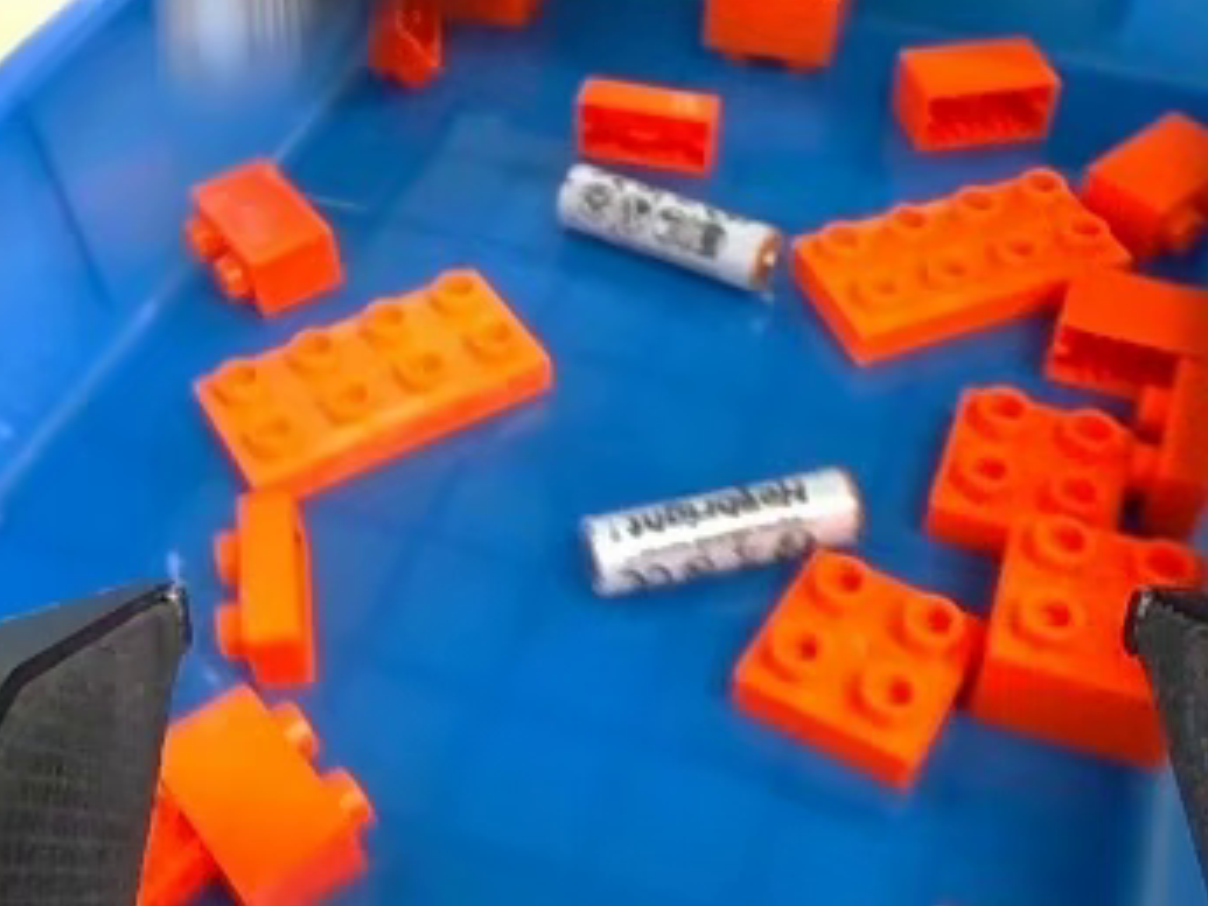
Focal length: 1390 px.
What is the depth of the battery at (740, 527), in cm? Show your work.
Physical size ≈ 4.6 cm
Edges: (590, 560), (860, 501)
Apparent size = √((860 − 590)² + (560 − 501)²) = 276 px
Depth = focal length × physical size ÷ apparent size = 1390 × 4.6 ÷ 276 = 23.2 cm
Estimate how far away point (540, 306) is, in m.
0.278
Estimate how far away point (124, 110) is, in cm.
26.0
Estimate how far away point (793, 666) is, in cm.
21.0
